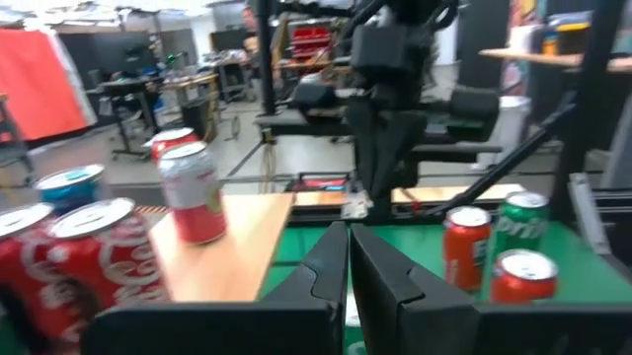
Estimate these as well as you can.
Estimate the true distance between the Coca-Cola can at (192,192) and the green can at (523,212).
Just about 47.3 centimeters.
Need the closer of the blue-tabbed can at (73,187) and the green can at (523,212) to the camera.
I'd say the blue-tabbed can.
Is the Coca-Cola can at (192,192) more than 4 centimeters in width?
yep
